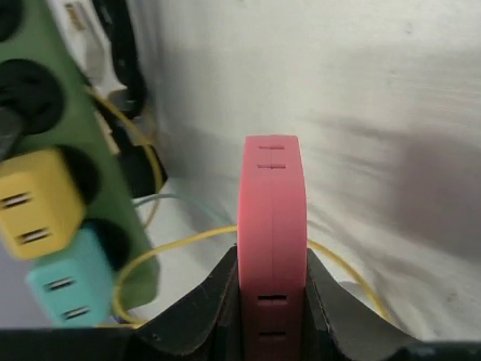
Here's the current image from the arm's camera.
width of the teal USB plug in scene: 4.0 centimetres
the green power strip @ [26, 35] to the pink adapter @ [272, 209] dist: 17.4 centimetres
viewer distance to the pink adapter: 10.2 centimetres
